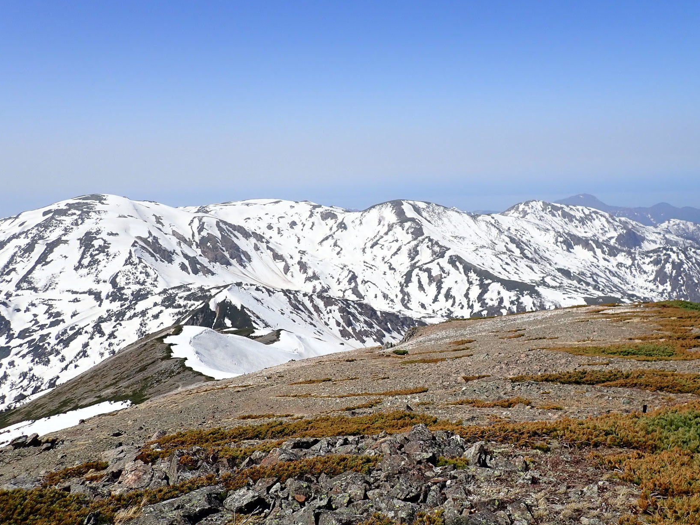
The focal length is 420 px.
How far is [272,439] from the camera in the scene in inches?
912

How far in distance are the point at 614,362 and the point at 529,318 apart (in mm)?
41447

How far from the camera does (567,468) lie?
46.6ft

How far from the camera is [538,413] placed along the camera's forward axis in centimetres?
2193

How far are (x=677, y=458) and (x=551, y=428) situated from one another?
4.75m

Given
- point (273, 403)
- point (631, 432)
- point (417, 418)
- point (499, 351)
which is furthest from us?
point (499, 351)

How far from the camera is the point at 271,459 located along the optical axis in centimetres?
1776

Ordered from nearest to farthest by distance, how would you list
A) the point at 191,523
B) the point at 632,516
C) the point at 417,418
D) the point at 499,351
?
the point at 632,516
the point at 191,523
the point at 417,418
the point at 499,351

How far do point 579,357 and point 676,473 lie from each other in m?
24.1

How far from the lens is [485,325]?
7456 cm

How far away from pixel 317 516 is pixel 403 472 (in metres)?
3.88

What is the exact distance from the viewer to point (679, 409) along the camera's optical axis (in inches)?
697

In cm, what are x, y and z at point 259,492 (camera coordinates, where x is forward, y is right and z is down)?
(1446, -294, 771)

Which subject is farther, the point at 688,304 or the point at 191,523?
the point at 688,304

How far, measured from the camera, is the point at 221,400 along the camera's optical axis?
40.7 metres

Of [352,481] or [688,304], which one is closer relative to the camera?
[352,481]

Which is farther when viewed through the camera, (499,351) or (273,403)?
(499,351)

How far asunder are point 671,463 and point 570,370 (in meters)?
19.2

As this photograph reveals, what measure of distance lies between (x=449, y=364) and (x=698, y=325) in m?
29.2

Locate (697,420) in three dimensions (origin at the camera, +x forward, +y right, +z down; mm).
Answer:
(15579, 13729, 6294)

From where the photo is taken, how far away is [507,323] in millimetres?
72643

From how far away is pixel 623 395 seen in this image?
23.9 m

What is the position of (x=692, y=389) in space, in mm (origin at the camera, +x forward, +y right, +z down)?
(22544, 19630, 7366)
